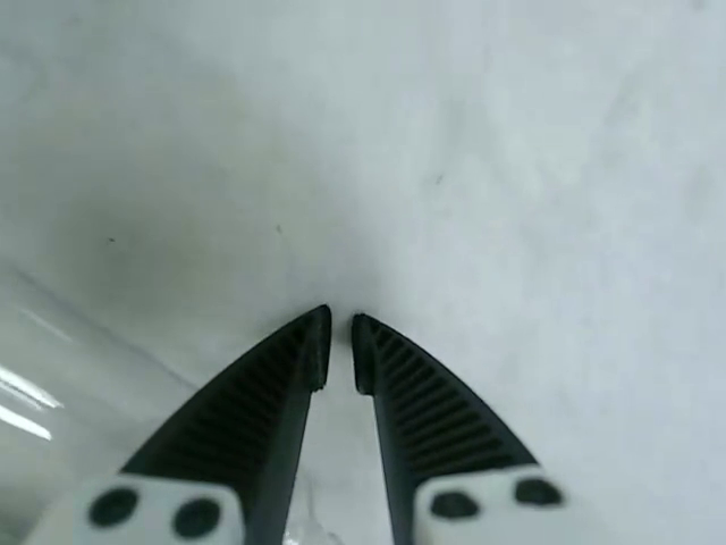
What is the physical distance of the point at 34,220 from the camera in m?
0.131

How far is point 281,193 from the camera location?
13.2cm

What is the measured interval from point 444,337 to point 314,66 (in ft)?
0.272

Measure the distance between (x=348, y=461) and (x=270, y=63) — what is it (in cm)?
12.3

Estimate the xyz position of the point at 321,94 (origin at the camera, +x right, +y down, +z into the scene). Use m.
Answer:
(-0.013, -0.043, 0.124)

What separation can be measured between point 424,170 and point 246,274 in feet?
0.182

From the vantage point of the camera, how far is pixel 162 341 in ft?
0.479

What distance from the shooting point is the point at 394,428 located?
0.098 metres

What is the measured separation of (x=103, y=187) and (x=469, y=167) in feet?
0.305

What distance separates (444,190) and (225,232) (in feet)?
0.193

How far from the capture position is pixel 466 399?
101mm

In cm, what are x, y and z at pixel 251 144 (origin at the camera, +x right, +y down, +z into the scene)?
(-3.1, -3.2, 12.6)

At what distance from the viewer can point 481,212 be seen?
0.139 meters

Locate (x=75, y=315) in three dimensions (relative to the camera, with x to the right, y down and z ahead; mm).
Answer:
(-83, 12, 142)

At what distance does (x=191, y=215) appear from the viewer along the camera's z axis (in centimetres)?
13.2

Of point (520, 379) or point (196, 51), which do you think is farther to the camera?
point (520, 379)

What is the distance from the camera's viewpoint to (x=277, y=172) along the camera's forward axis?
0.130 m

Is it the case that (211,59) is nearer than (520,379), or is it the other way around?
(211,59)

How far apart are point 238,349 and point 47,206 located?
0.061 meters

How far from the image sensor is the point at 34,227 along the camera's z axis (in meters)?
0.132
